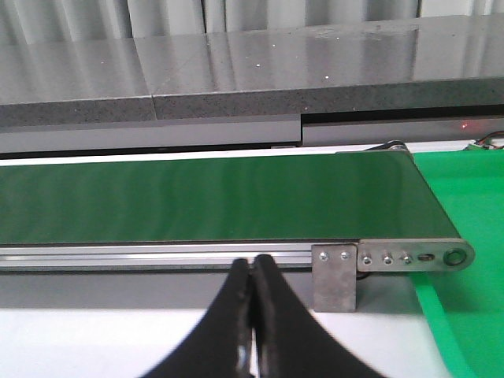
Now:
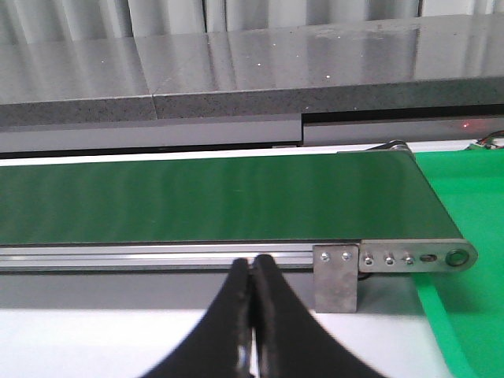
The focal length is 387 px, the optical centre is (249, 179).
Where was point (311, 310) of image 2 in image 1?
[310, 310]
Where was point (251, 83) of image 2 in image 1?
[250, 84]
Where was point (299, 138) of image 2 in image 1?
[298, 139]
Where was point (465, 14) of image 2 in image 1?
[464, 15]
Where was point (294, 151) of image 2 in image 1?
[293, 151]
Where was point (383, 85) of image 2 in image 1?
[381, 86]
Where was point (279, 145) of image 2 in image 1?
[278, 145]
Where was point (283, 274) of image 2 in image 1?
[283, 274]
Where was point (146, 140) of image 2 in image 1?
[146, 141]
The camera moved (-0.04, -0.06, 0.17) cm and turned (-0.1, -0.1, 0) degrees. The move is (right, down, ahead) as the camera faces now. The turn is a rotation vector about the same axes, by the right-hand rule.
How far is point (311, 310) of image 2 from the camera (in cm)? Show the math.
Match in image 1: (310, 310)
Lens distortion: small
Corrected for the turn = (310, 310) rotated by (0.1, 0.1, 0) degrees = (311, 309)
Shift in y = 309 - 310 = -1 px, too small to triangulate
Estimated depth ≈ 33.0 cm
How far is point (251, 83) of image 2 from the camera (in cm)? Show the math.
Match in image 1: (250, 84)
Lens distortion: small
Corrected for the turn = (250, 84) rotated by (0.1, 0.1, 0) degrees = (251, 83)
Shift in x = 251 - 251 = 0 px, too small to triangulate
Estimated depth ≈ 60.4 cm
